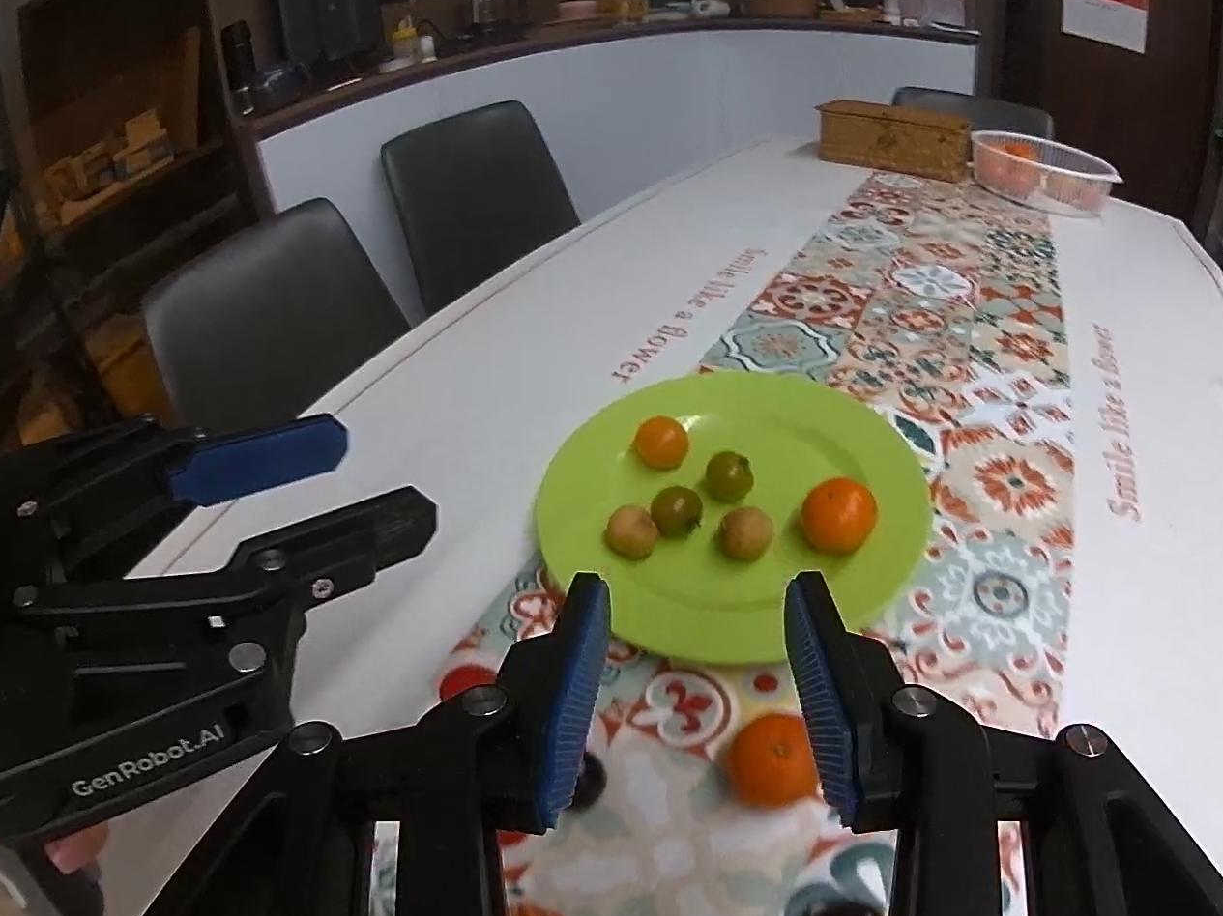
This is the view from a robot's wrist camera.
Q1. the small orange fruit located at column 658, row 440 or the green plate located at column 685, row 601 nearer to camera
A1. green plate

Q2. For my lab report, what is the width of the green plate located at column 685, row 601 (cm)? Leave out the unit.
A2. 21.4

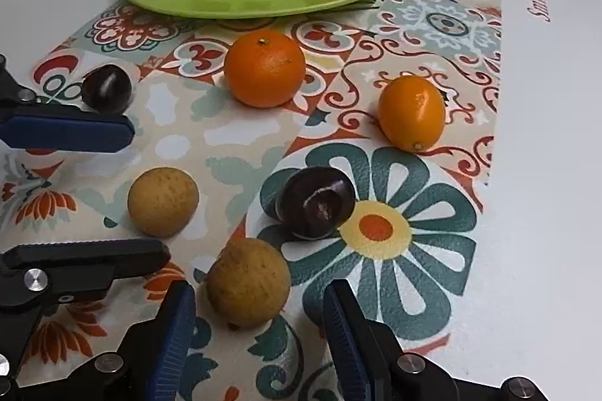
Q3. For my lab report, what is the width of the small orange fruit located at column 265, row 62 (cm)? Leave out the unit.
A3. 3.8

